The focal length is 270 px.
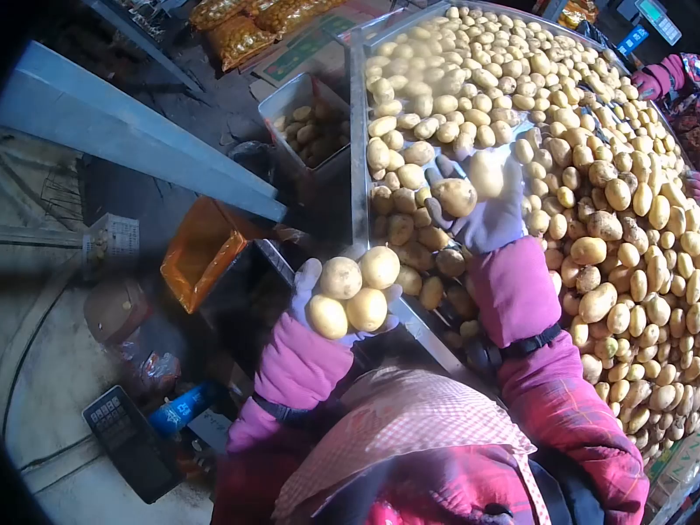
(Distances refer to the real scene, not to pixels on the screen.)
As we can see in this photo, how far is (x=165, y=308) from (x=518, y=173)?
2185mm

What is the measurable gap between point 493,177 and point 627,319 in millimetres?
324

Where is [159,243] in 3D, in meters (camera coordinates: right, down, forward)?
(-1.696, -0.176, 1.943)

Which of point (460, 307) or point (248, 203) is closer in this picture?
point (460, 307)

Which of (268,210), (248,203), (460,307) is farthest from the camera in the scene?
(268,210)

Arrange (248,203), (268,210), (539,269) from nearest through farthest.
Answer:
(539,269) < (248,203) < (268,210)

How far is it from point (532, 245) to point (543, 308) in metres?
0.076

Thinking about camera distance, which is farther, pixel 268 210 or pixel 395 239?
pixel 268 210

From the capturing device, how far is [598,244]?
10.97 inches

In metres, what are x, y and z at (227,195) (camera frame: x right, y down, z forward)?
(-0.208, -0.112, 0.410)

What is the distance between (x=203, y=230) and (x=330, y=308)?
698 mm

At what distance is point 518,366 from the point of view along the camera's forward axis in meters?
0.269

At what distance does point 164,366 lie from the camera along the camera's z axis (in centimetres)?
162.1

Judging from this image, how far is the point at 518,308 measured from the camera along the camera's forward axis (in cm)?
26.0

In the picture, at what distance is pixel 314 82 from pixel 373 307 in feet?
2.537

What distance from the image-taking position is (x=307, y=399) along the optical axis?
0.284 meters

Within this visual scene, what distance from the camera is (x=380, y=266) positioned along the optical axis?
0.904 ft

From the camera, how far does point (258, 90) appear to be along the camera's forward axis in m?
1.482

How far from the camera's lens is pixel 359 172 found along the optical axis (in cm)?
41.0

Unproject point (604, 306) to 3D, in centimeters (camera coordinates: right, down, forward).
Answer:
(38.7, 6.7, 26.9)

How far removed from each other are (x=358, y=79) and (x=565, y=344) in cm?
55.7

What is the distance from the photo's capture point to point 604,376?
0.896ft
